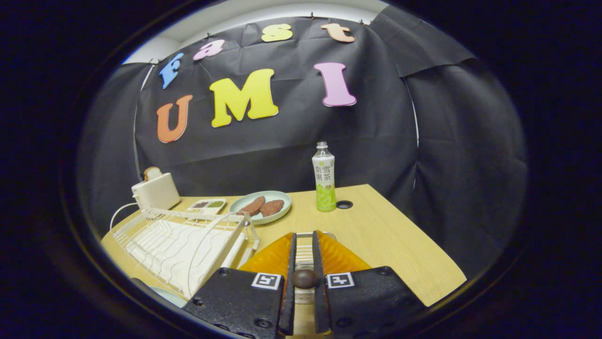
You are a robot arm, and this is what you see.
Need depth of the table at pixel (400, 249) from the camera.
A. 40 cm B. 78 cm C. 20 cm
C. 20 cm
What's the depth of the green-and-white drink bottle at pixel (325, 178) in this frame?
A. 66 cm B. 38 cm
B. 38 cm
Say how far the small tray at pixel (207, 205) is from the table at pixel (400, 249).
A. 38 cm B. 106 cm C. 176 cm D. 63 cm
D. 63 cm
camera to the small tray at pixel (207, 205) distance pls
A. 49 cm B. 23 cm
A. 49 cm
Compared with the point at (233, 131), is the point at (325, 191) farther from the camera?
A. Yes B. No
B. No
Based on this photo, what's the distance between the green-and-white drink bottle at pixel (325, 178) and the point at (424, 189)?
A. 26 cm B. 40 cm C. 95 cm D. 62 cm
D. 62 cm
Compute the depth of the point at (363, 223) in camera coordinates.
A. 3 cm B. 7 cm C. 32 cm D. 15 cm
C. 32 cm
Range to the point at (296, 215)?
A. 25 cm B. 41 cm
B. 41 cm
